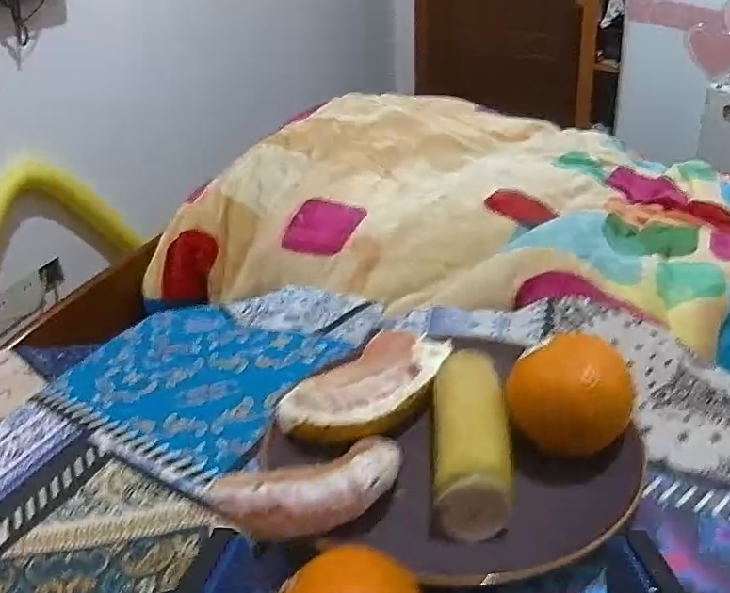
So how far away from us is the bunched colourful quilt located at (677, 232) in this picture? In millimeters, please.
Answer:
641 mm
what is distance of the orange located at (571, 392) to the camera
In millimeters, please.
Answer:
261 mm
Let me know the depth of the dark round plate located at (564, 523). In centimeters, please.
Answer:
23.3 cm
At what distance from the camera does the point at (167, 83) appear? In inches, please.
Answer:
60.1 in
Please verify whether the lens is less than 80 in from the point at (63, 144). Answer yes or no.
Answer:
Yes
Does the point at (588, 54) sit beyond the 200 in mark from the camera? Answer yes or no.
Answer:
No
